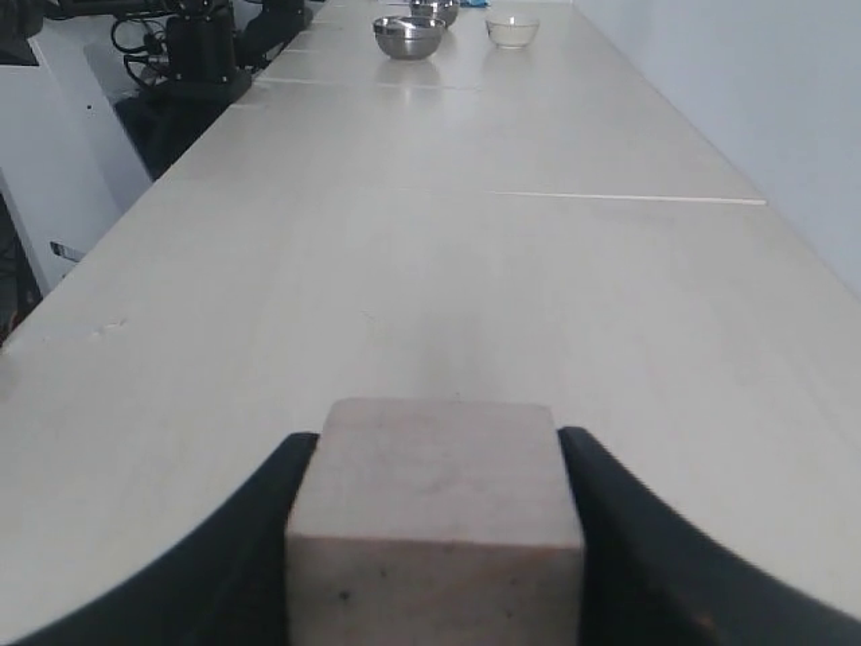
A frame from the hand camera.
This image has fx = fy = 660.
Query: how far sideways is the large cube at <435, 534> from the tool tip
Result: left: 0.1 cm
